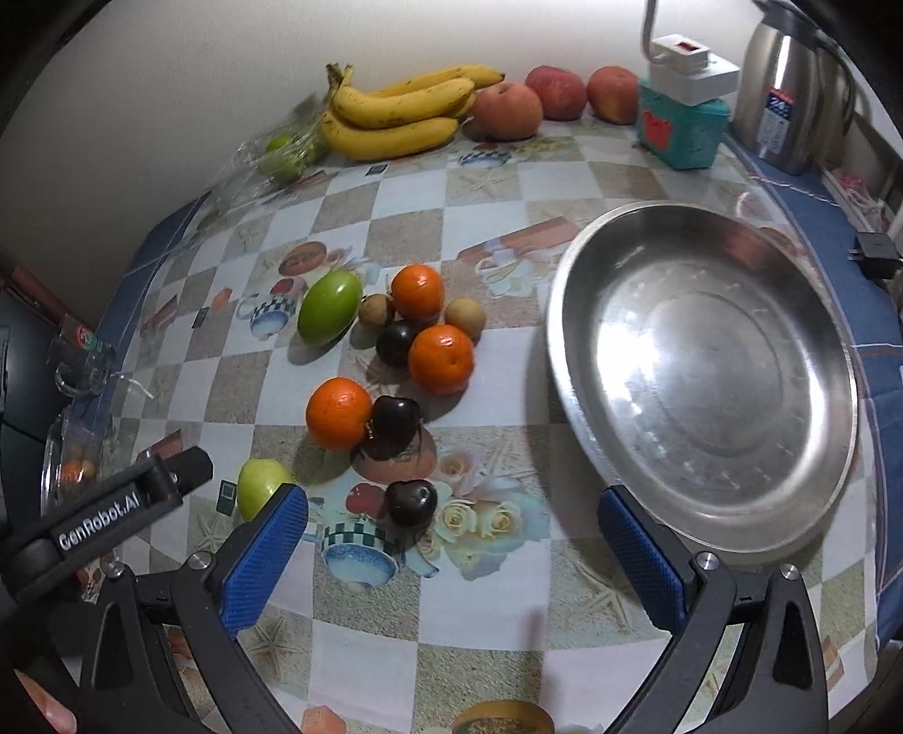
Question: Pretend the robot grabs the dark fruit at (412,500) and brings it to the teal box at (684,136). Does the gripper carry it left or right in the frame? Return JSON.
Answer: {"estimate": "right"}

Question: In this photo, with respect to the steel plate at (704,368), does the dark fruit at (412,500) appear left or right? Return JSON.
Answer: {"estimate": "left"}

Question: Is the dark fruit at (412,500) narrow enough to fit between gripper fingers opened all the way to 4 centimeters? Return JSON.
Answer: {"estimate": true}

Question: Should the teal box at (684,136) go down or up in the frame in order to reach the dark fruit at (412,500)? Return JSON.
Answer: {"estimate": "down"}

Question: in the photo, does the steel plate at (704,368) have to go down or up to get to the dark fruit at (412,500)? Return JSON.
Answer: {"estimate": "down"}

